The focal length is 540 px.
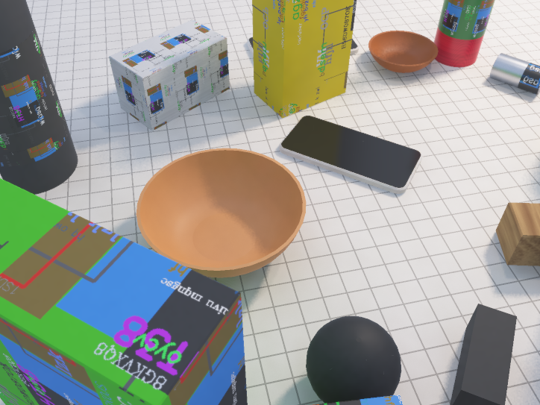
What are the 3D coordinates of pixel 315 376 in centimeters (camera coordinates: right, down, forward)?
(3.1, 11.7, 36.7)

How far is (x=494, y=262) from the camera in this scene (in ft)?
1.612

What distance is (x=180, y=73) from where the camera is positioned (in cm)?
60.5

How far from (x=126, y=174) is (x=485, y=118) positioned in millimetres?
417

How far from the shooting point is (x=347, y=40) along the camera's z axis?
61.9 cm

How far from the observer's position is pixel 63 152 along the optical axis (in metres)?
0.547

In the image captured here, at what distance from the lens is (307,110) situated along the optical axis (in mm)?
649

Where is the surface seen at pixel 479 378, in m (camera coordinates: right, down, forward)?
(0.145, 0.121, 0.375)

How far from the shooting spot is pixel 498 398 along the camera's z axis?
0.365 meters

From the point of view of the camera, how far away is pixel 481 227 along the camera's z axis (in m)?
0.521

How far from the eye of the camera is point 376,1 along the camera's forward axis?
2.776 feet

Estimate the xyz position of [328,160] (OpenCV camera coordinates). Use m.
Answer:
(0.062, -0.044, 0.574)

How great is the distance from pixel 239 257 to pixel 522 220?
25.0 cm

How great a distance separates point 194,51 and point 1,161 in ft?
0.763

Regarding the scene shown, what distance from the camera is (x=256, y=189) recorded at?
1.733 ft

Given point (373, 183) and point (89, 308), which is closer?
point (89, 308)

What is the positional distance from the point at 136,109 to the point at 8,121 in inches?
6.33

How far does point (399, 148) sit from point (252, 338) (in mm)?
273

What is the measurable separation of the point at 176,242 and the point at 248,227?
69 millimetres
